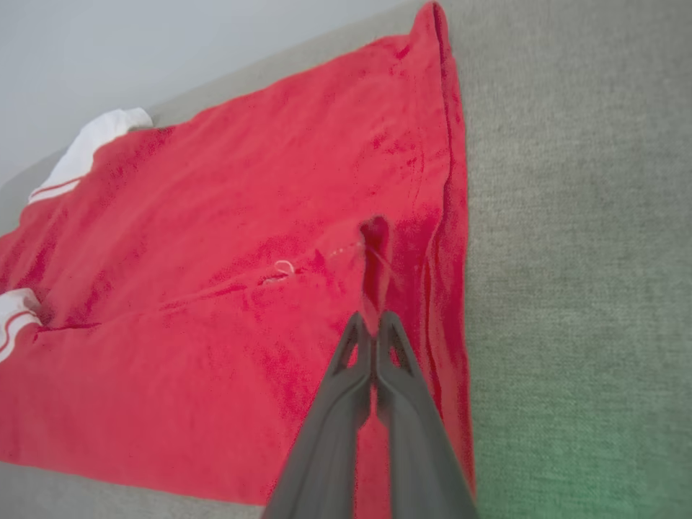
Prompt: is the surface at (x=517, y=307) further away than 220 millimetres from cam
Response: No

Prompt: Please tell me the depth of the surface at (x=641, y=173) as seen from the camera.
Response: About 123 millimetres

Prompt: Let me know the depth of the surface at (x=290, y=350).
Response: About 151 millimetres

Prompt: How much extra depth does the surface at (x=14, y=486) have over the surface at (x=487, y=83)?
Response: About 55 millimetres

Prompt: Work out how far the surface at (x=533, y=44) is from the camera's viewpoint.
Response: About 168 millimetres

Prompt: Now find how far the surface at (x=517, y=307) is from the surface at (x=290, y=350).
Response: About 91 millimetres

